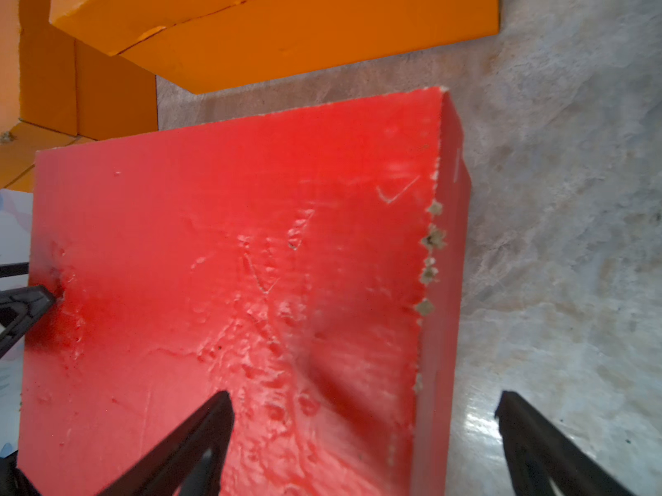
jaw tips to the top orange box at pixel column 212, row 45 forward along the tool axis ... 214 millimeters
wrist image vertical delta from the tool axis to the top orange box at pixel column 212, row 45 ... Up by 126 millimeters
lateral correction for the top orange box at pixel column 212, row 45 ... Left
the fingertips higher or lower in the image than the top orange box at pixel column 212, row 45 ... Lower
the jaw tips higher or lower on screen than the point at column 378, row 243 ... Lower
